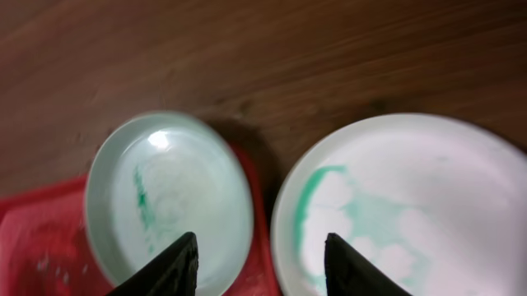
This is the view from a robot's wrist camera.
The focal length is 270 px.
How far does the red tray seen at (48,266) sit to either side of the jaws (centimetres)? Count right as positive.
-26.1

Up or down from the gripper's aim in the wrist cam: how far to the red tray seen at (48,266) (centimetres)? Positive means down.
+19.6

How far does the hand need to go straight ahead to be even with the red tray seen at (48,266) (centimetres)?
15.9

